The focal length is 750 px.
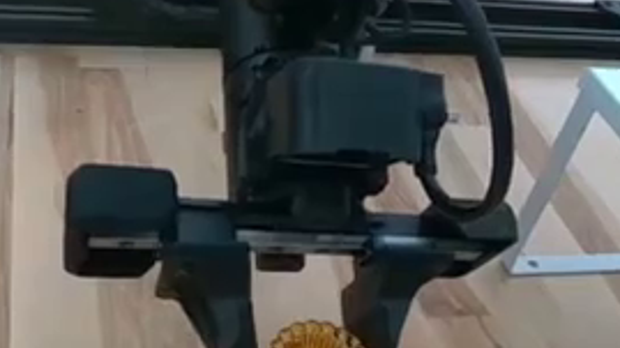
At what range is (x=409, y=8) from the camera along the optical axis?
0.679 m

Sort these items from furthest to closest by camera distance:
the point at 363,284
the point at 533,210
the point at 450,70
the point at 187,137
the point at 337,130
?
the point at 450,70 → the point at 187,137 → the point at 533,210 → the point at 363,284 → the point at 337,130

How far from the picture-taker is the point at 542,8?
2.428 ft

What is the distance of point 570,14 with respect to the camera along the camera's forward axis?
74.3 centimetres

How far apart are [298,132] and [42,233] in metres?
0.225

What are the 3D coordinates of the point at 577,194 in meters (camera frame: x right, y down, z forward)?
(0.190, 0.016, 0.538)

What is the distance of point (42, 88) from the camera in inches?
20.38

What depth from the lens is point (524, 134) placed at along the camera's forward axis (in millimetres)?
588

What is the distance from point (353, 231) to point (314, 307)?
0.429 feet

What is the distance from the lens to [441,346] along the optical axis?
1.314ft

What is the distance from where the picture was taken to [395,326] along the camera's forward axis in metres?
0.280

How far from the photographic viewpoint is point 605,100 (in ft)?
1.216

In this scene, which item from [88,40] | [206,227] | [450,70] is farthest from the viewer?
[450,70]

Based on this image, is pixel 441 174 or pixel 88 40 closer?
pixel 441 174

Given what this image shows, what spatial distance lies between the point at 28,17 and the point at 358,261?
1.201 ft

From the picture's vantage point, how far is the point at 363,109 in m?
0.243

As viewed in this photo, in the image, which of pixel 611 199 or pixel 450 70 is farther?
pixel 450 70

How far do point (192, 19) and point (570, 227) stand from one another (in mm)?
317

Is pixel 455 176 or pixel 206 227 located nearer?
pixel 206 227

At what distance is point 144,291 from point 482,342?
186 mm

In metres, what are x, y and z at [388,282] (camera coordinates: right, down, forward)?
(0.029, 0.041, 0.280)

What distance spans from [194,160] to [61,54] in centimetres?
14.7

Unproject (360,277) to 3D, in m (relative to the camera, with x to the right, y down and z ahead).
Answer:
(0.021, 0.042, 0.303)
